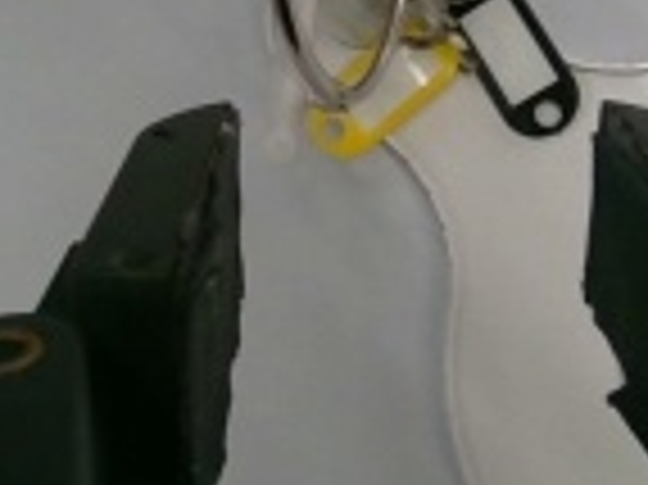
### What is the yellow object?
It is a yellow plastic key tag.

### Does the yellow tag at x=387, y=115 sit beyond the 0.2 m mark from the camera? Write 1 for yes and 0 for no.
1

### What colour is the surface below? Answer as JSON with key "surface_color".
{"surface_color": "white"}

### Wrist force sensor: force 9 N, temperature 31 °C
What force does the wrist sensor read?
The wrist sensor reads a force of 9 N.

### Which is closest to the camera between point x=169, y=278 and point x=405, y=478? Answer in a sentence.
In this photo, of point x=169, y=278 and point x=405, y=478, the one closer to the camera is point x=169, y=278.

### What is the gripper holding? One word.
Nothing

### Guess how far point x=79, y=24 is from the lens. [m] Roughly is fine. Answer in a sentence.
The z-distance from the camera to point x=79, y=24 is 0.31 m.

